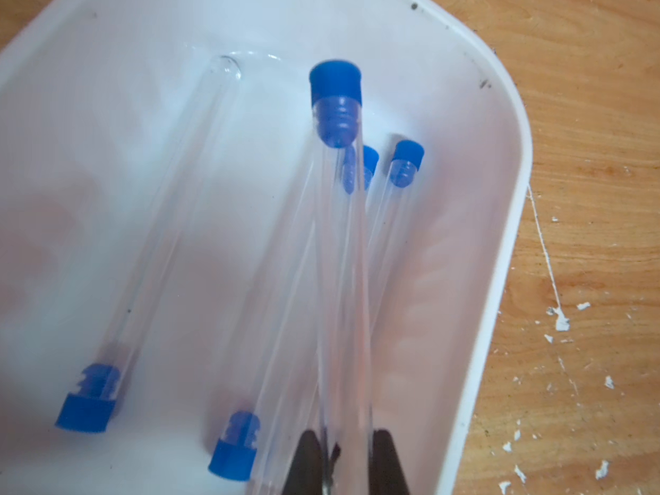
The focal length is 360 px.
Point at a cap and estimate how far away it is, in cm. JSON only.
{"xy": [232, 461], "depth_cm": 13.6}
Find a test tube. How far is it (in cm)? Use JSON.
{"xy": [87, 410], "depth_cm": 12.2}
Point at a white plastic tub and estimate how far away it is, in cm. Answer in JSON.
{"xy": [264, 0], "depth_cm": 16.6}
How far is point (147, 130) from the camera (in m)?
0.159
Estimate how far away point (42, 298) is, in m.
0.134
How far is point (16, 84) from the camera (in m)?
0.102
